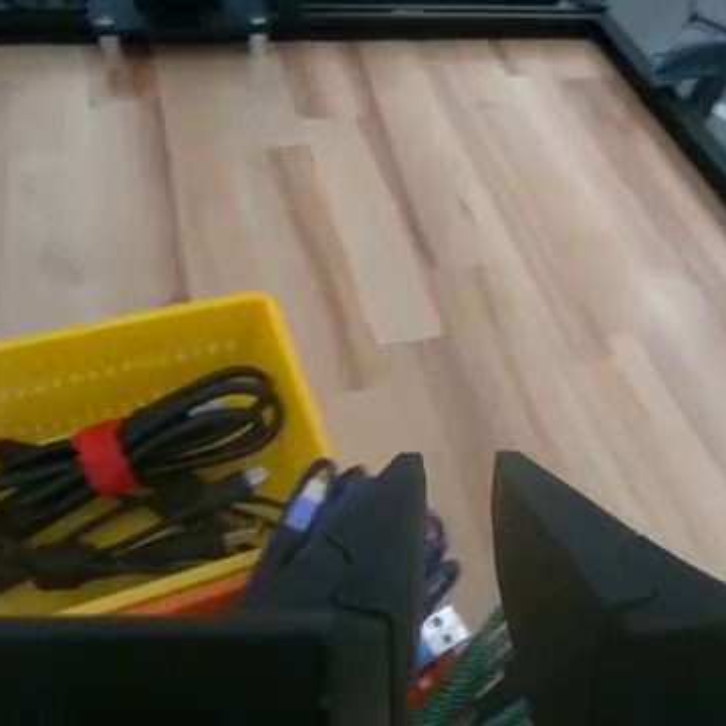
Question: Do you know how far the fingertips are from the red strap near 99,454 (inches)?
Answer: 7.2 inches

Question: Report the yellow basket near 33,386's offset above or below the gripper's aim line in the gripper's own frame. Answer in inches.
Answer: Down by 1.7 inches

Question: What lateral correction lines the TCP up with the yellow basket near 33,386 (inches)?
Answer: Left by 6.3 inches

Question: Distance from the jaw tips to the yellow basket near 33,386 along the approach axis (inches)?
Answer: 5.7 inches

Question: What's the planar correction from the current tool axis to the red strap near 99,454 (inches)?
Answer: Left by 4.9 inches and down by 2.4 inches

